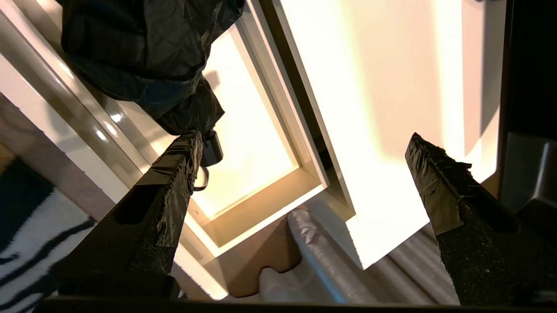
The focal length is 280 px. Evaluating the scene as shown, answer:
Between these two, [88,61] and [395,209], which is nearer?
[88,61]

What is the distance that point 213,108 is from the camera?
0.325 m

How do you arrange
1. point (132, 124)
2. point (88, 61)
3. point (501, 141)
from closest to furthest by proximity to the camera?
point (88, 61) → point (132, 124) → point (501, 141)

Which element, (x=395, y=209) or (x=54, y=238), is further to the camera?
(x=54, y=238)

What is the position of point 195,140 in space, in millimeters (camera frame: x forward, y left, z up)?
(116, 35, 7)

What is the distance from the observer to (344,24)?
0.264m

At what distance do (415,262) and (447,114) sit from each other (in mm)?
477

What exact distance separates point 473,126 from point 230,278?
806 millimetres

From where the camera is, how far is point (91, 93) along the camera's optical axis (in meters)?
0.287

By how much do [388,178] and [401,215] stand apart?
9.3cm

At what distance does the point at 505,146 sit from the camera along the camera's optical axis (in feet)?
1.785

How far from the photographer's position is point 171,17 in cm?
23.2

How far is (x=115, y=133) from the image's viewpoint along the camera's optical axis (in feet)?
1.042

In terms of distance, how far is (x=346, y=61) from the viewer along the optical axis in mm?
282

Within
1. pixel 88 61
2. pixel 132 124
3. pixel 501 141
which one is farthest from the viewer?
pixel 501 141

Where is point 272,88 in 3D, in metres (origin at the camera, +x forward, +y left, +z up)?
(0.384, 0.011, 0.095)

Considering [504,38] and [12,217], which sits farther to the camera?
[12,217]

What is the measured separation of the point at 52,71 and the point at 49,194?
479 millimetres

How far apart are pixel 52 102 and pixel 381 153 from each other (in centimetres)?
34.5

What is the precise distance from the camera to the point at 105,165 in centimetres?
24.9

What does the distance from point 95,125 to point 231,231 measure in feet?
0.754

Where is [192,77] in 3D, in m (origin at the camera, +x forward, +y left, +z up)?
(0.246, 0.077, 0.071)

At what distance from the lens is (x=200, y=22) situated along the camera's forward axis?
266mm
